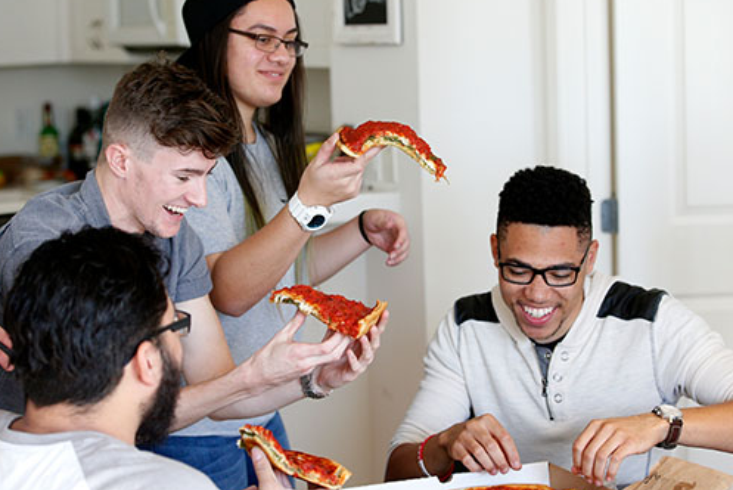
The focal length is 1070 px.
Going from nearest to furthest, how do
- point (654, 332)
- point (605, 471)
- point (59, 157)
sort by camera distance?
1. point (605, 471)
2. point (654, 332)
3. point (59, 157)

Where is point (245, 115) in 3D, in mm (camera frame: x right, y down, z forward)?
(-267, -285, 2380)

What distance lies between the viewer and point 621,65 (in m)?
3.17

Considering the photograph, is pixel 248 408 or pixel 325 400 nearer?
pixel 248 408

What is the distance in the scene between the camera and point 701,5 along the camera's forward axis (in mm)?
3149

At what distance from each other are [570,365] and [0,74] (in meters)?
4.38

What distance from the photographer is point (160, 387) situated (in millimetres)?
1493

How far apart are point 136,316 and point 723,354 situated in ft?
4.28

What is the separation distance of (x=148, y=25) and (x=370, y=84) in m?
1.71

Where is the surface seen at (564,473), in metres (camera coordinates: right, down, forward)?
(0.35, 0.41, 1.91)

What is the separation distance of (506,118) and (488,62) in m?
0.18

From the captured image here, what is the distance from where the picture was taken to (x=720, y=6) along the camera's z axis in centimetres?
314

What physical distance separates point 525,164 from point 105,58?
2.67 meters

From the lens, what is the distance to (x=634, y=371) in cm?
227

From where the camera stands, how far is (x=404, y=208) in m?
3.36

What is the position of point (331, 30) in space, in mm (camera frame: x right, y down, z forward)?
(-122, -738, 3703)

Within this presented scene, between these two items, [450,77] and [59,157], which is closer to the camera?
[450,77]

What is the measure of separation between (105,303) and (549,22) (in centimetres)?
212

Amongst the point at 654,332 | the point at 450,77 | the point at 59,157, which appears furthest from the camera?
the point at 59,157

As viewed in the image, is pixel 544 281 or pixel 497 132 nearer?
pixel 544 281

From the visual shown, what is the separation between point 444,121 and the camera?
3.25 meters

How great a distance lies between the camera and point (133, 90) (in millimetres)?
1847

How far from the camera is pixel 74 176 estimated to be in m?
5.44
